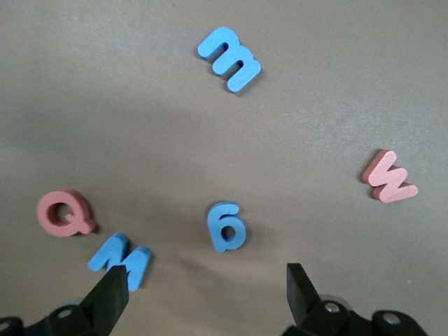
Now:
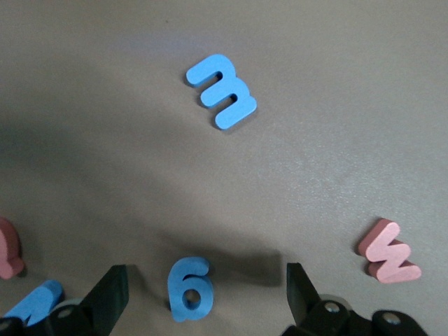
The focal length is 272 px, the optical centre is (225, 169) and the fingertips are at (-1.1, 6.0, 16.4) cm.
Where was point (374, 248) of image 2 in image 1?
[375, 175]
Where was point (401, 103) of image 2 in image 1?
[391, 44]
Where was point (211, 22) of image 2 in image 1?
out of view
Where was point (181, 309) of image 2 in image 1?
[221, 242]
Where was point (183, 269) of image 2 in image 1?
[218, 211]
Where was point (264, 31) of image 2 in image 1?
out of view
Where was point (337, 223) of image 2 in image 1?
[342, 159]
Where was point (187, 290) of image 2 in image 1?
[224, 227]
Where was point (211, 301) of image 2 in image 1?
[244, 233]
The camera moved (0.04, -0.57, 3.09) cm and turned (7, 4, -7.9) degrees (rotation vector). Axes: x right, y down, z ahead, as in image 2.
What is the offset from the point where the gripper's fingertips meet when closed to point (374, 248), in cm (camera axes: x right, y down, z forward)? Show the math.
Same point in image 1: (375, 175)
Lens distortion: small
Corrected for the turn = (375, 175) rotated by (-7, -4, 7.9) degrees = (349, 227)
Parallax in x = 349 - 374 = -25 px
Pixels from centre = 349 - 225 = 124 px
Depth = (focal length · move right - pixels from centre · move ahead) / parallax = (272 · 0.04 - 124 · 3.09) / (-25) = (10.88 - 383.16) / (-25) = -372.28 / (-25) = 14.9 cm
Right of the camera ≈ 8.3 cm
Down from the camera ≈ 4.4 cm
From the fingertips = (right, down, depth) - fingertips = (8.3, 4.4, 14.9) - (-1.1, 6.0, 16.4) = (9.4, -1.6, -1.5) cm
If I closed now, would that point be between the fingertips? no
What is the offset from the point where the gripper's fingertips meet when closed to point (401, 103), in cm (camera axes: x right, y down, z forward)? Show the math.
Same point in image 1: (391, 44)
Lens distortion: small
Corrected for the turn = (391, 44) rotated by (-7, -4, 7.9) degrees = (372, 107)
Parallax in x = 372 - 401 = -29 px
Pixels from centre = 372 - 225 = 147 px
Depth = (focal length · move right - pixels from centre · move ahead) / parallax = (272 · 0.04 - 147 · 3.09) / (-29) = (10.88 - 454.23) / (-29) = -443.35 / (-29) = 15.3 cm
Right of the camera = (x - centre x) · depth / focal length = (401 - 225) · 15.3 / 272 = 9.9 cm
Down from the camera = (y - centre y) · depth / focal length = (103 - 169) · 15.3 / 272 = -3.7 cm
From the fingertips = (right, down, depth) - fingertips = (9.9, -3.7, 15.3) - (-1.1, 6.0, 16.4) = (11.0, -9.7, -1.1) cm
If I closed now, would that point be between the fingertips? no
